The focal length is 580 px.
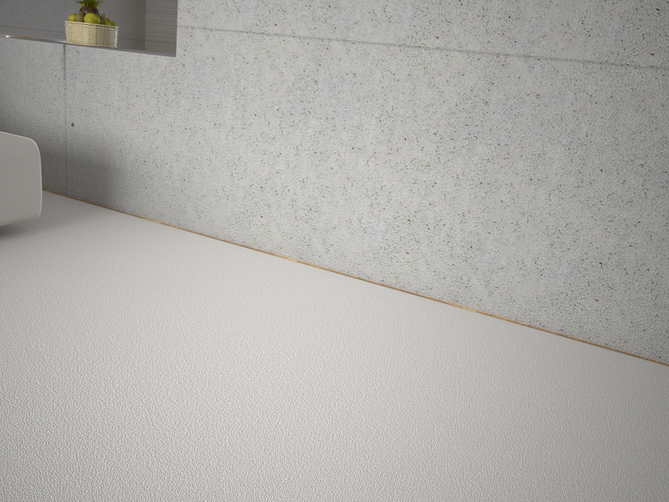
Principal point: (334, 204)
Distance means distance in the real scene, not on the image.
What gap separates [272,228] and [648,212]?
1.85 metres

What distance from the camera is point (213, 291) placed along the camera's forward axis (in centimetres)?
267

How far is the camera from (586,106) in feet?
7.86

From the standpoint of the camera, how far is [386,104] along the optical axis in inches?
110

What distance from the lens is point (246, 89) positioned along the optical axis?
3152 millimetres

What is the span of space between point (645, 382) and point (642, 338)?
25 centimetres

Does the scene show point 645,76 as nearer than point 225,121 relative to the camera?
Yes

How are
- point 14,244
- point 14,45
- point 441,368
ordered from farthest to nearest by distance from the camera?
point 14,45
point 14,244
point 441,368

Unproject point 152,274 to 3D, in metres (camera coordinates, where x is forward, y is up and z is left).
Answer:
(2.79, -0.34, 0.88)

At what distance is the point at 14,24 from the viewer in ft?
22.6

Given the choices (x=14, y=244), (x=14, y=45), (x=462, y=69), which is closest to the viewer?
(x=462, y=69)

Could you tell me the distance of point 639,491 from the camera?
1.63 m

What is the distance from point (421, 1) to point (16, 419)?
7.38 ft

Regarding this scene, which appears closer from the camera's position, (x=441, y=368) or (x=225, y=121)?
(x=441, y=368)

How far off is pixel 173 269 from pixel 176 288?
0.24 metres

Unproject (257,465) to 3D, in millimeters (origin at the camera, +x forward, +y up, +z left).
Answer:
(1572, -710, 209)

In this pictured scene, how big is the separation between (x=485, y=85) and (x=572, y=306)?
1.05 meters

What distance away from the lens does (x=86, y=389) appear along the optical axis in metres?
1.83

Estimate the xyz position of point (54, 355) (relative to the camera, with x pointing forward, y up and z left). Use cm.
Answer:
(200, -52, 97)

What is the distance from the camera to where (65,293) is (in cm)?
249

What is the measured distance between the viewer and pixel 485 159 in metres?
2.62

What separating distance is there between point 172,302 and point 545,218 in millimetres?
1672

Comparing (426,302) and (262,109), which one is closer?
(426,302)
